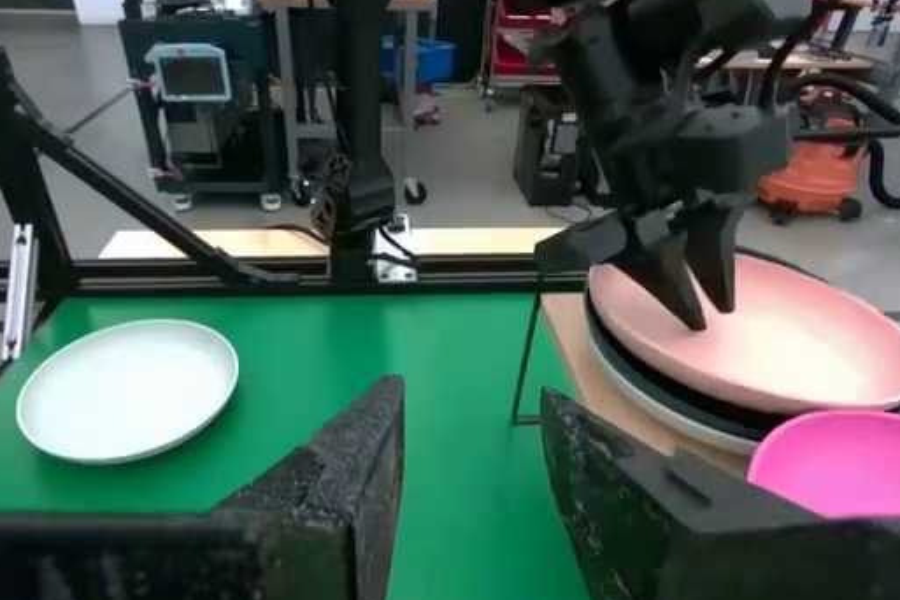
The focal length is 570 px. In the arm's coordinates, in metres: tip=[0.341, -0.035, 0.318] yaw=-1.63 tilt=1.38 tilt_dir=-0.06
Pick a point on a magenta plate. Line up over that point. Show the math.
Magenta plate: pixel (864, 462)
Spot straight below the gripper: below the picture
Gap right in the picture ≈ 0.207 m
Gap up in the picture ≈ 0.105 m
Picture right, in the arm's axes = (cos(yaw), sin(yaw)) = (cos(-1.63), sin(-1.63)) = (-0.059, -0.998)
Picture up, in the arm's axes = (-sin(yaw), cos(yaw)) = (0.998, -0.059)
Move = gap right × picture right + gap up × picture up = 0.207 × (-0.059, -0.998) + 0.105 × (0.998, -0.059) = (0.093, -0.213) m
Goal = tip + move = (0.341, -0.035) + (0.093, -0.213) = (0.434, -0.248) m
Distance to move = √(0.093² + (-0.213)²) = 0.232 m
Lined up already (within 0.02 m)? 0.232 ≥ 0.02, so no
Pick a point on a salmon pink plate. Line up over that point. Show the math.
Salmon pink plate: pixel (793, 350)
Spot straight below the gripper: below the picture
Gap right in the picture ≈ 0.224 m
Gap up in the picture ≈ 0.194 m
Picture right, in the arm's axes = (cos(yaw), sin(yaw)) = (cos(-1.63), sin(-1.63)) = (-0.059, -0.998)
Picture up, in the arm's axes = (-sin(yaw), cos(yaw)) = (0.998, -0.059)
Move = gap right × picture right + gap up × picture up = 0.224 × (-0.059, -0.998) + 0.194 × (0.998, -0.059) = (0.180, -0.235) m
Goal = tip + move = (0.341, -0.035) + (0.180, -0.235) = (0.521, -0.270) m
Distance to move = √(0.180² + (-0.235)²) = 0.296 m
Lined up already (within 0.02 m)? 0.296 ≥ 0.02, so no
